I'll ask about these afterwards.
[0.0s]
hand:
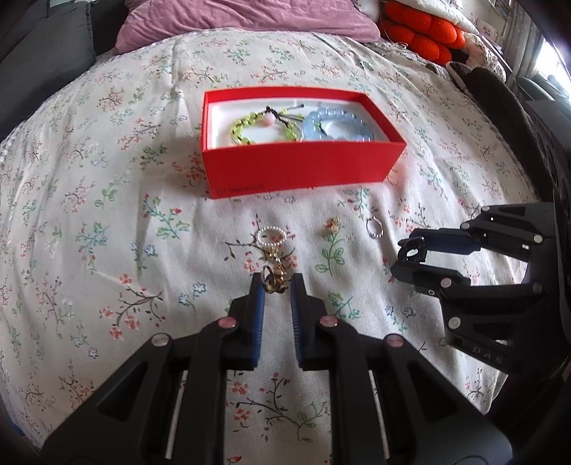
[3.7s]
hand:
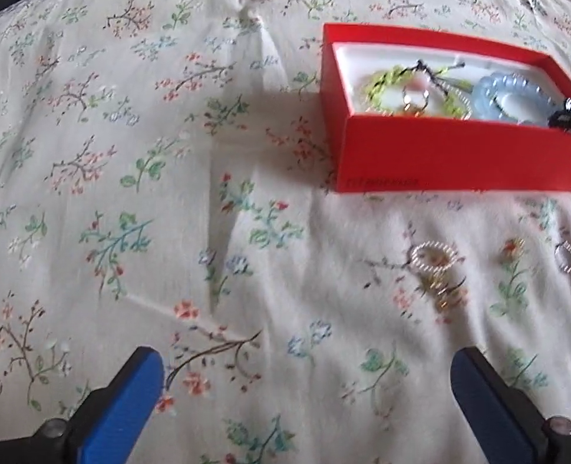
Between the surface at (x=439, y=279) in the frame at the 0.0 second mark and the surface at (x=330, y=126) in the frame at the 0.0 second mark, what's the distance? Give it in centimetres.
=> Approximately 16.3 centimeters
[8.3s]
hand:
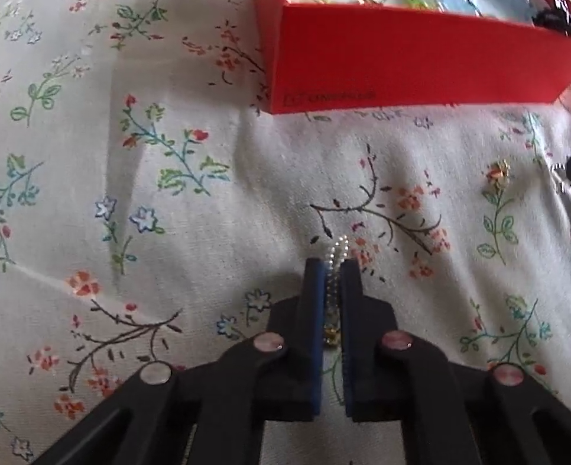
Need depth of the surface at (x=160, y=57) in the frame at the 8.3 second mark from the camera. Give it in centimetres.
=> Approximately 14.7 centimeters
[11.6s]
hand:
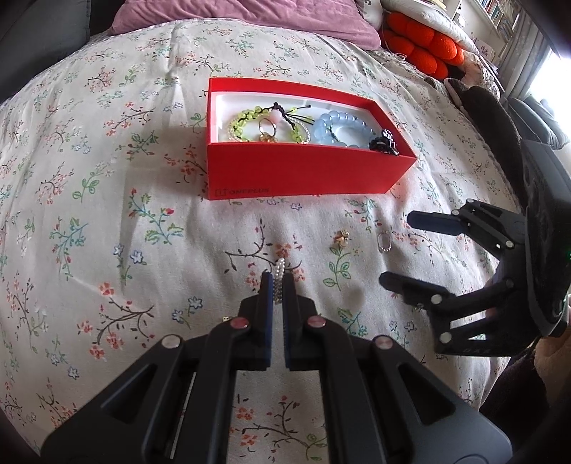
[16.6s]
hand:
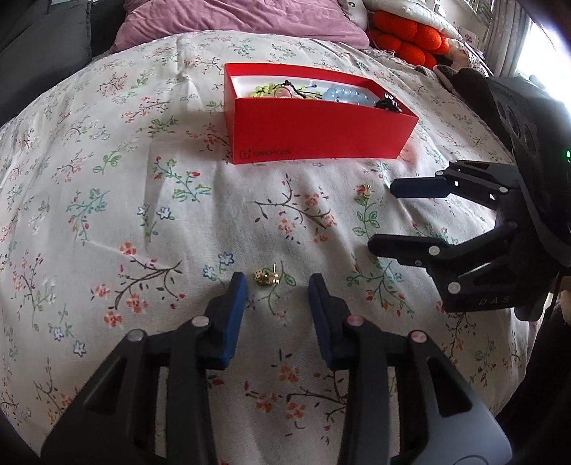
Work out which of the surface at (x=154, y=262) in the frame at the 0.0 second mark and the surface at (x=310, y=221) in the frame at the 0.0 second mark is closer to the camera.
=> The surface at (x=154, y=262) in the frame at the 0.0 second mark
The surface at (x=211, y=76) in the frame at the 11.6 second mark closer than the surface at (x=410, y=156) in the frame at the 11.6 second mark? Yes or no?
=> No
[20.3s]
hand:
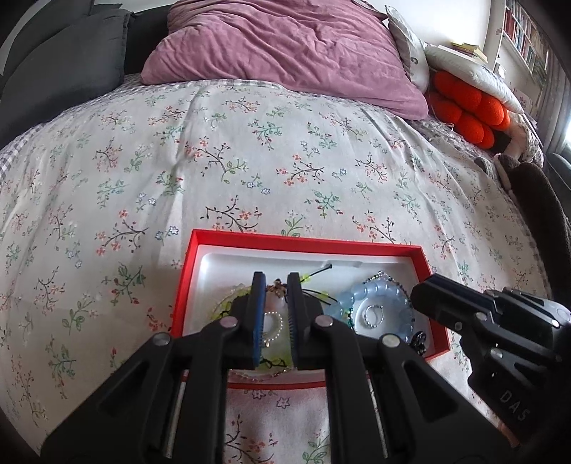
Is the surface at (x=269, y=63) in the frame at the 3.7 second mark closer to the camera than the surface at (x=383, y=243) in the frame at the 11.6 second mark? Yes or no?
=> No
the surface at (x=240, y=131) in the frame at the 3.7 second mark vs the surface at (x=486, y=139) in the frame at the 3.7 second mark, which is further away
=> The surface at (x=240, y=131) in the frame at the 3.7 second mark
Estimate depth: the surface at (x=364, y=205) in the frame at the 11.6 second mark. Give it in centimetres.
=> Approximately 19.1 centimeters
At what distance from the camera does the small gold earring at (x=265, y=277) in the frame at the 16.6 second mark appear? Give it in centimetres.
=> Approximately 11.9 centimeters
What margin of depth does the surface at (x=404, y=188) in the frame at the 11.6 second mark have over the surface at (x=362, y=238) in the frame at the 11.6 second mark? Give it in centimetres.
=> Approximately 4.3 centimeters
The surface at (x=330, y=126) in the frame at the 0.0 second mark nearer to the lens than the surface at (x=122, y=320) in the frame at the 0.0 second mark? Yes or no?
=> No
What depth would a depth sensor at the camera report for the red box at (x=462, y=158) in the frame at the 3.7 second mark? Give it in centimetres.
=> Approximately 17.4 centimeters
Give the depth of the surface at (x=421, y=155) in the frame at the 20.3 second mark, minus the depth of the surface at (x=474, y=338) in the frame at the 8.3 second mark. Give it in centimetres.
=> 20.0 centimeters
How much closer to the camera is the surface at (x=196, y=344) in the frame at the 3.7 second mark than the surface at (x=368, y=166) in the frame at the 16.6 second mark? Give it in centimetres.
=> 3.2 centimeters
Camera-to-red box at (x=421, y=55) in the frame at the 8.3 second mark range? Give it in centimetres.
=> Approximately 12.4 centimeters
